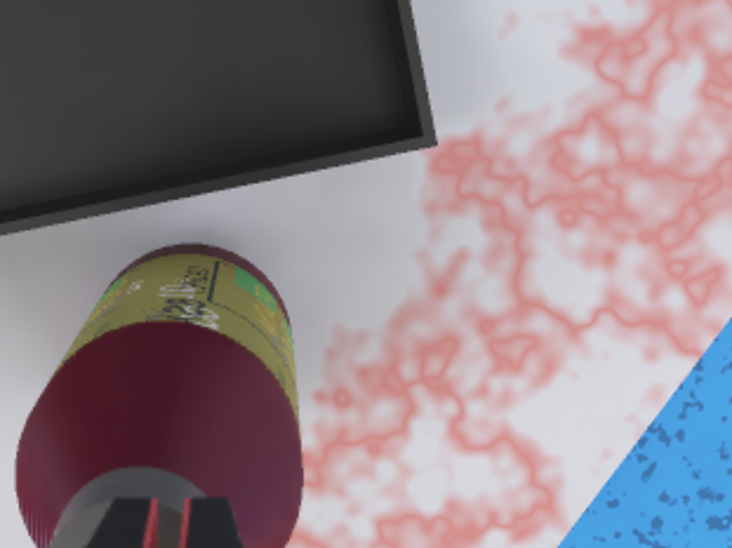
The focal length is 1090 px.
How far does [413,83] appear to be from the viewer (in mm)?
270

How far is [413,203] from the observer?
1.015 feet

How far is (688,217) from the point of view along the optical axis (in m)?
0.317

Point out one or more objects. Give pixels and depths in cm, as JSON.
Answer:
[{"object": "bottle", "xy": [168, 415], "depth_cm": 19.8}]

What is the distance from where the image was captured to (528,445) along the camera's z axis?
0.328m

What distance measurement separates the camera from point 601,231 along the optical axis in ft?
1.037
